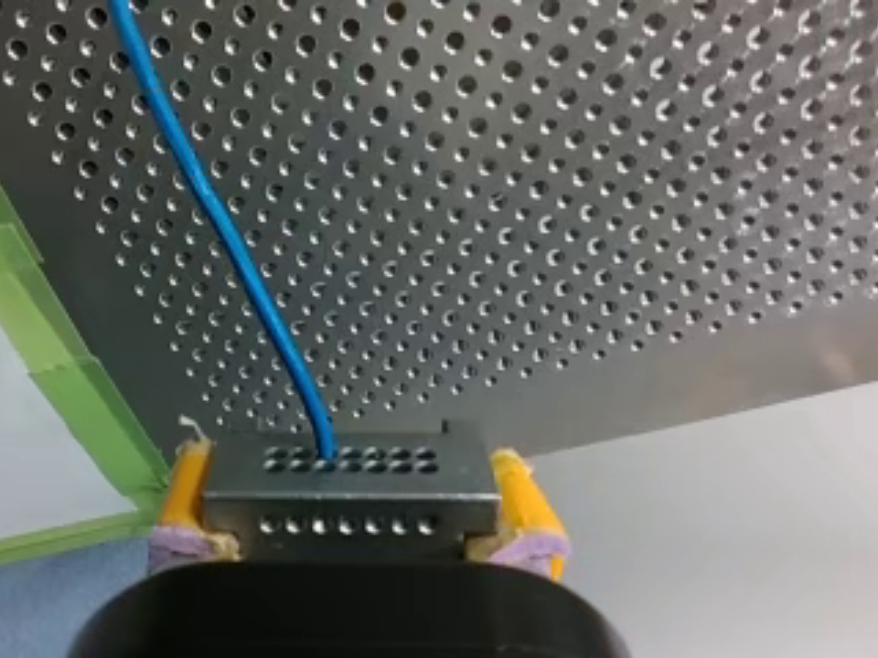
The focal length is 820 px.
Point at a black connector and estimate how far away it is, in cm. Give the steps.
Location: (341, 486)
Endpoints: (204, 504), (494, 488)
Apparent size = sqrt((494 - 204)^2 + (504 - 488)^2) = 290 px
Physical size: about 4.0 cm
Distance = focal length * physical size / apparent size = 820 * 4.0 / 290 = 11.3 cm
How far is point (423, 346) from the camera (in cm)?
45.7
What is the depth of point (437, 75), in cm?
36.6
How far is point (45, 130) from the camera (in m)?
0.386
